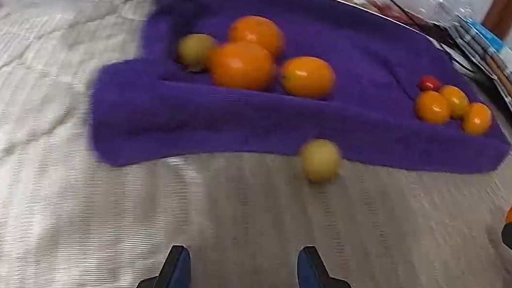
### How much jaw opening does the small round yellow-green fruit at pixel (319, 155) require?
Looks like 23 millimeters.

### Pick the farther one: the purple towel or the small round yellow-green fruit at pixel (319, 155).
My answer is the small round yellow-green fruit.

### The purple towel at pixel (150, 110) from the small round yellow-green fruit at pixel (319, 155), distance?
That's roughly 90 millimeters.

